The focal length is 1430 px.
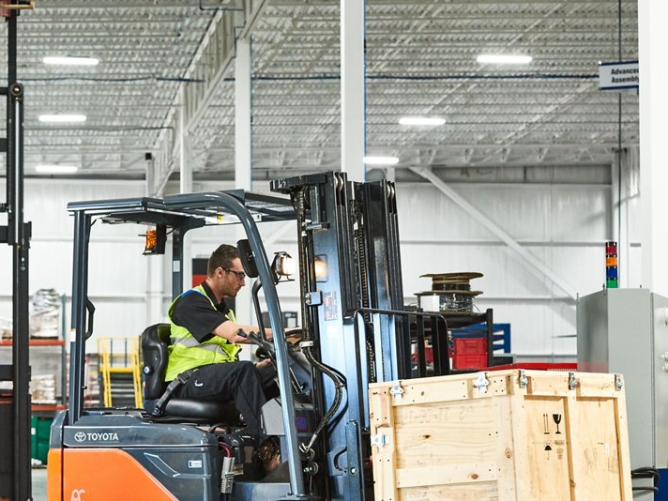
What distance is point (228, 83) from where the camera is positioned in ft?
97.8

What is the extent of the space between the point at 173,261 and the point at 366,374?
1.79m

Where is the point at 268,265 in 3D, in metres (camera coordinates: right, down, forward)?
(-0.34, 0.08, 7.46)

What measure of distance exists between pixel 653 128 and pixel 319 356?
3.15m

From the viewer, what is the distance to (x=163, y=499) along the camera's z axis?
779 cm

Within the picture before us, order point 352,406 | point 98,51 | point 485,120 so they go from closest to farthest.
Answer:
point 352,406
point 98,51
point 485,120

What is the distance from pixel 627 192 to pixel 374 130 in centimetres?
736

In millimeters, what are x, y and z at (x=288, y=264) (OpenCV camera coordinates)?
(-231, 69, 7274)

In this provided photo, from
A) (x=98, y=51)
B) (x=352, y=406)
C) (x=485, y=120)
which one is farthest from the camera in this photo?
(x=485, y=120)

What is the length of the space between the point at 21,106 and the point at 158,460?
5307 mm

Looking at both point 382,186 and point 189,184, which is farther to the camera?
point 189,184

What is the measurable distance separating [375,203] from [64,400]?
2612cm

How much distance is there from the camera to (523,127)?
35.6 metres

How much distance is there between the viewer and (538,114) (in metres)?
34.3

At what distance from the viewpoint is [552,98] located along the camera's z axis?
3282 cm

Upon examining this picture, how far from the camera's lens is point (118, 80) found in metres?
30.9

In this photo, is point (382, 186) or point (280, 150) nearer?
point (382, 186)

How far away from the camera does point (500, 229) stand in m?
38.7

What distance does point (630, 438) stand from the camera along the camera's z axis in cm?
869

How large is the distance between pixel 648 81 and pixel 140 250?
101 feet

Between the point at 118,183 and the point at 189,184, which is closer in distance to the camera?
the point at 189,184

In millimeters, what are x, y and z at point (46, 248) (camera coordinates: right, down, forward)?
(-7577, -62, 37591)

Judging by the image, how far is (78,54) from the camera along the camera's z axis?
2901cm
